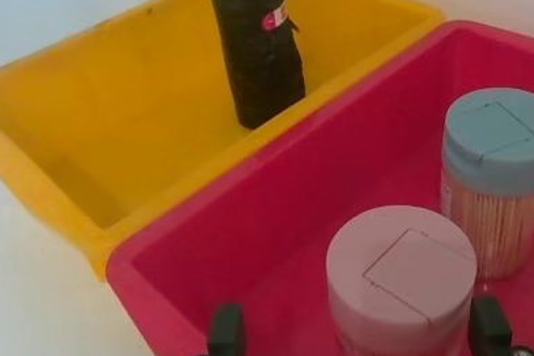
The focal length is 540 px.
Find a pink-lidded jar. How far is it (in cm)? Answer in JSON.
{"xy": [400, 290], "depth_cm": 17.2}
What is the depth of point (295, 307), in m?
0.266
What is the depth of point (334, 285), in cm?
17.5
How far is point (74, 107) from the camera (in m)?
0.353
